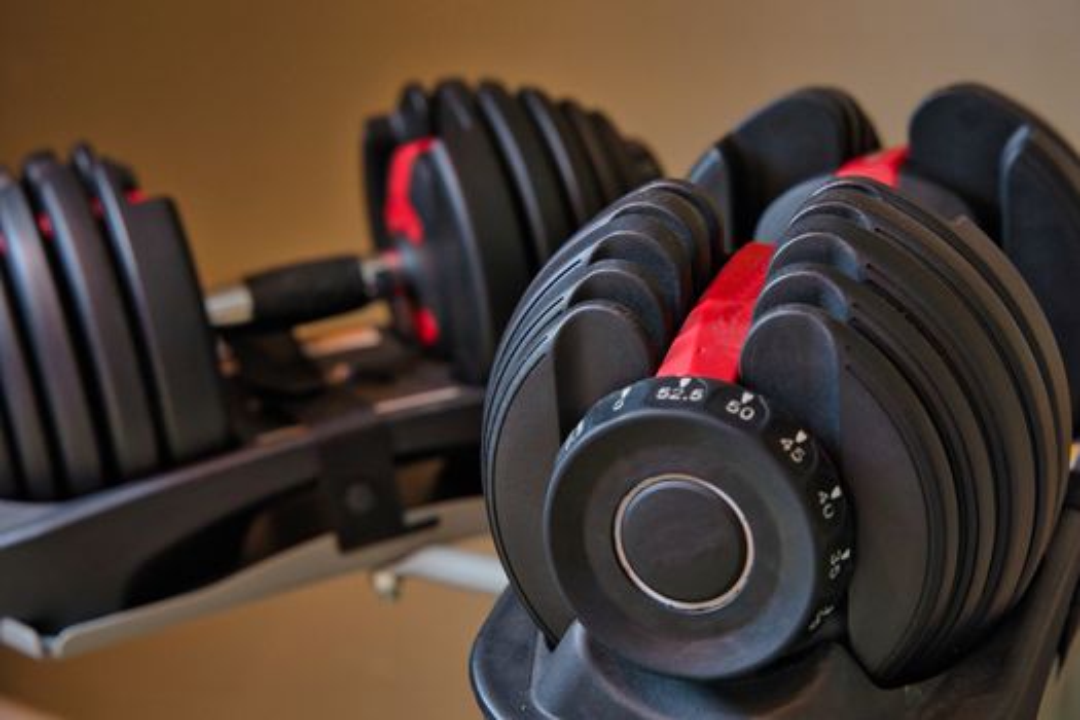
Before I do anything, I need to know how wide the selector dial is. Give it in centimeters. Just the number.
10.5

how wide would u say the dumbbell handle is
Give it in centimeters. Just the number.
3.6

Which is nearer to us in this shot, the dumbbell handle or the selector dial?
selector dial

